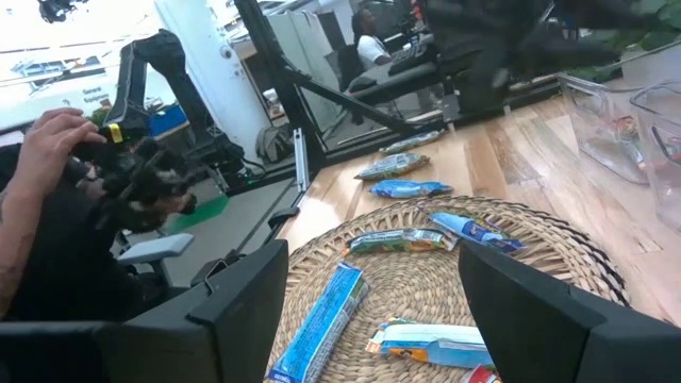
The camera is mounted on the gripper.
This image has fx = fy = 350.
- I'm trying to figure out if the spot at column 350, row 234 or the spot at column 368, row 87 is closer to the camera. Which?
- Going with the spot at column 350, row 234.
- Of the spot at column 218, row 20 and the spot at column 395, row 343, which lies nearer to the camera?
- The spot at column 395, row 343 is closer to the camera.
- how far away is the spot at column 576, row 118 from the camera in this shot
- 42.1 centimetres, roughly.
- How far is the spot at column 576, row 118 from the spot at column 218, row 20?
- They're about 367.0 centimetres apart.
